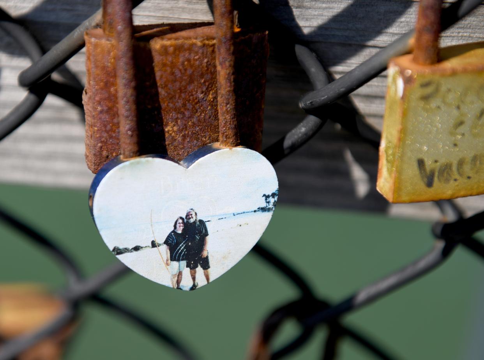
### To pick up the rusted metal lock body at (x=173, y=91), how wide is it across in centimetres? Use a full sentence.
The span of the rusted metal lock body at (x=173, y=91) from edge to edge is 4.0 centimeters.

